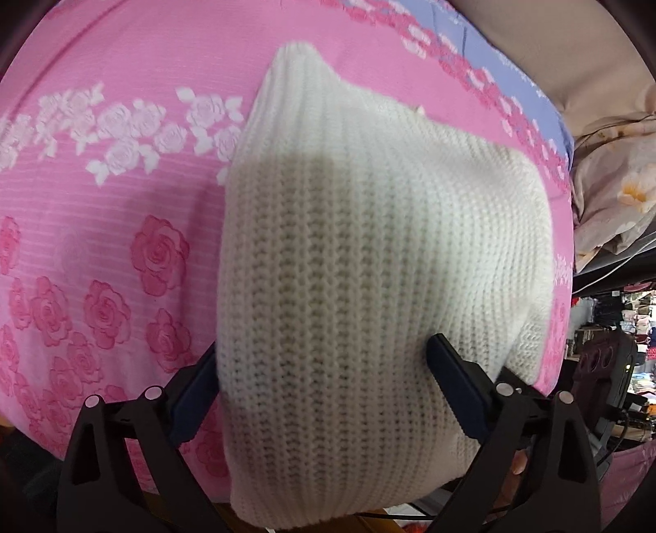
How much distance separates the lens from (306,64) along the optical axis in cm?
13.0

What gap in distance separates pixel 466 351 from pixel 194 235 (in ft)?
0.480

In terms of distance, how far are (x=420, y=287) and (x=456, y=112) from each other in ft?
0.700

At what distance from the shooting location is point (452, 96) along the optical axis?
0.644ft

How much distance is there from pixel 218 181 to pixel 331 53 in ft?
0.458

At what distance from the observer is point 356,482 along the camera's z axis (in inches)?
3.01

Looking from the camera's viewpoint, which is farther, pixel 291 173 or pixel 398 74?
pixel 398 74

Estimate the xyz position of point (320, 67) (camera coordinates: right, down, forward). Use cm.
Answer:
(-0.4, -14.0, 13.5)

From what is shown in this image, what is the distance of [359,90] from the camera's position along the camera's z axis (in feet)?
0.483

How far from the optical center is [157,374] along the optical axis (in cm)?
9.8

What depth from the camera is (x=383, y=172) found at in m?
0.101

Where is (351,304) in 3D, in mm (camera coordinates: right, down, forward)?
(9, 13, 89)

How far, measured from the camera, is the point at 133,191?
0.317ft

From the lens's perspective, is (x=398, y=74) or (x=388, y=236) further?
(x=398, y=74)

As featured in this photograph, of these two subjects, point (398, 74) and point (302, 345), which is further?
point (398, 74)

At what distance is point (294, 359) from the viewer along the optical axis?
83 mm

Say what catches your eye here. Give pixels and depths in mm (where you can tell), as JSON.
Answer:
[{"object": "white knitted sweater", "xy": [368, 267], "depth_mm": 93}, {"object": "pink rose-print bedspread", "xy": [103, 205]}]

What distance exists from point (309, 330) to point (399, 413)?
53mm
